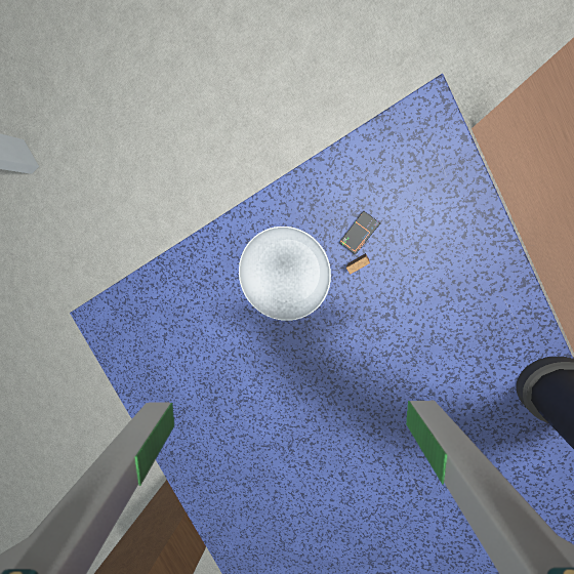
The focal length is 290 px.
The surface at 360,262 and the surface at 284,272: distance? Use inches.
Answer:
roughly 4.8 in
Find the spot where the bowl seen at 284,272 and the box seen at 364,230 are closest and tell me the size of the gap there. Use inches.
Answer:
roughly 1.0 in
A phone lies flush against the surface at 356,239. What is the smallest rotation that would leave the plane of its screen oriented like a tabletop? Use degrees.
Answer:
roughly 0 deg
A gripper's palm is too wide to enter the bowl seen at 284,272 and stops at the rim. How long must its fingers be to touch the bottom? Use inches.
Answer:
roughly 1.1 in
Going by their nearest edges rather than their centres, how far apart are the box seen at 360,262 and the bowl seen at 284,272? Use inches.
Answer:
roughly 0.9 in
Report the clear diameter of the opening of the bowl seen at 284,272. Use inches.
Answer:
roughly 5.2 in
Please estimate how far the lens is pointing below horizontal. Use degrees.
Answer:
roughly 71 deg
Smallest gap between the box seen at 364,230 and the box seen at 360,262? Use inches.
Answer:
roughly 0.2 in
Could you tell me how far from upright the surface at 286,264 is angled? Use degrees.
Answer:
roughly 90 deg
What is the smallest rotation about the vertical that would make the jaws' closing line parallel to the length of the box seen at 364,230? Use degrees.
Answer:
roughly 54 deg
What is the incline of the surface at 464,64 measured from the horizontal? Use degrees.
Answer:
roughly 0 deg
